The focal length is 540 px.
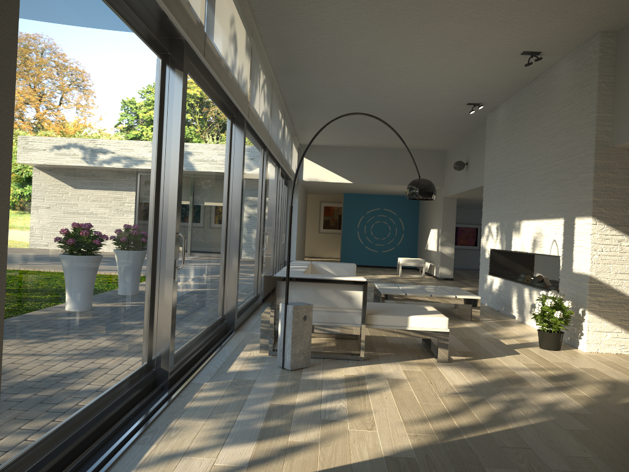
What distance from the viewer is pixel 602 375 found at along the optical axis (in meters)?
4.28

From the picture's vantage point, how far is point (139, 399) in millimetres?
3180

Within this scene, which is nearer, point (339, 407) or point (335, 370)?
point (339, 407)

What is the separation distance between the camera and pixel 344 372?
3.99 metres

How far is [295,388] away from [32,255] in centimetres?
200

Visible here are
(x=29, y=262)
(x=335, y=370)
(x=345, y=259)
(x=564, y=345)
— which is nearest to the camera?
(x=29, y=262)

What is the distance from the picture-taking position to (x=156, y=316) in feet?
11.3

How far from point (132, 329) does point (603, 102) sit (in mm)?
4658

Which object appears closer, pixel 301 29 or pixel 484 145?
pixel 301 29

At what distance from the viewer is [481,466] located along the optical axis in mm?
2471

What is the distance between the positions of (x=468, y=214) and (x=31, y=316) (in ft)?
53.9

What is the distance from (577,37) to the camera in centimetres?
535

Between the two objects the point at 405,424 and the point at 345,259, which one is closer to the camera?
the point at 405,424

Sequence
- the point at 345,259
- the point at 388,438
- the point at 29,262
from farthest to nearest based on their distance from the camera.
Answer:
the point at 345,259 → the point at 388,438 → the point at 29,262

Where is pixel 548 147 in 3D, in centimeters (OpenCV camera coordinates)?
(271, -95, 631)

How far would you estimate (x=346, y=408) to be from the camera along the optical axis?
10.5 ft

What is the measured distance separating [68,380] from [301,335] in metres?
1.92

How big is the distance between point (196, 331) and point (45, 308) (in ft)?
7.23

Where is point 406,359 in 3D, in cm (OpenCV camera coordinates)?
(76, 108, 450)

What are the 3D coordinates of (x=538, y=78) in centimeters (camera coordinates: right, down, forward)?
(275, -185, 670)

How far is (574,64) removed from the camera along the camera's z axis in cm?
569

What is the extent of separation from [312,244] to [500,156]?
497 inches

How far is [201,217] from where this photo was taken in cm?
430
